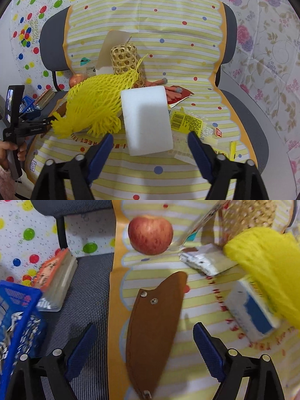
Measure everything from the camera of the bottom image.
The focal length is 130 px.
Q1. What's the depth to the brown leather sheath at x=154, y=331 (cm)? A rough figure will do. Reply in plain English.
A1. Relative to the camera, the brown leather sheath at x=154, y=331 sits at a depth of 13 centimeters.

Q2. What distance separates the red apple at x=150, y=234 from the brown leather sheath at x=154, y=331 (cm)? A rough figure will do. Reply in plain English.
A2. The 3D distance between the red apple at x=150, y=234 and the brown leather sheath at x=154, y=331 comes to 14 centimeters.

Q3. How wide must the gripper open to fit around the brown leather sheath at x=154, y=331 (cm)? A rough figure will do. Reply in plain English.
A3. A gripper closing on the brown leather sheath at x=154, y=331 needs an opening of about 5 centimeters.

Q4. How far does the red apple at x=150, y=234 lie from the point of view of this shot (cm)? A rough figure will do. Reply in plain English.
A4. In this image, the depth of the red apple at x=150, y=234 is roughly 19 centimeters.

